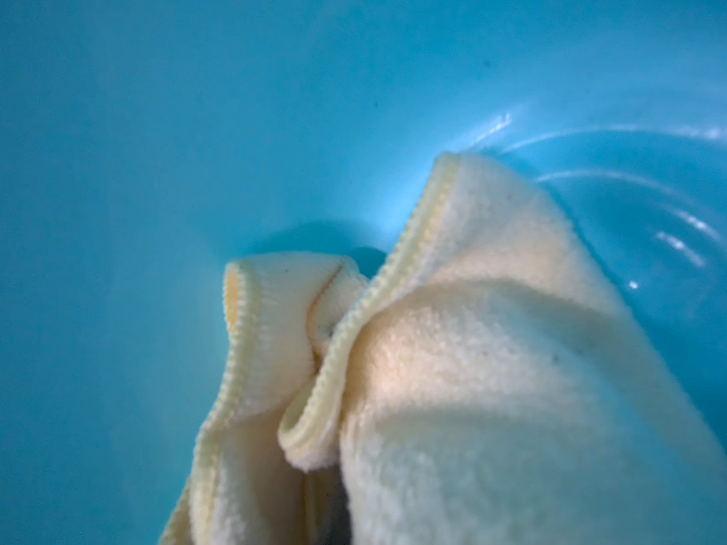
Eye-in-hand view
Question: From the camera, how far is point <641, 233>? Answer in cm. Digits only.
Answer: 7.8

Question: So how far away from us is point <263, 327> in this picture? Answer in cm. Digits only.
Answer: 9.0

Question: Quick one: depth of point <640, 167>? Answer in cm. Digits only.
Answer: 7.7

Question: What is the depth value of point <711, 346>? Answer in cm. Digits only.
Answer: 7.3

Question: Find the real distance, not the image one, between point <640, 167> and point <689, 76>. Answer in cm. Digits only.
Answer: 1.9

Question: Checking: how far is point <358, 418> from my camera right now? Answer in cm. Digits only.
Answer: 7.0

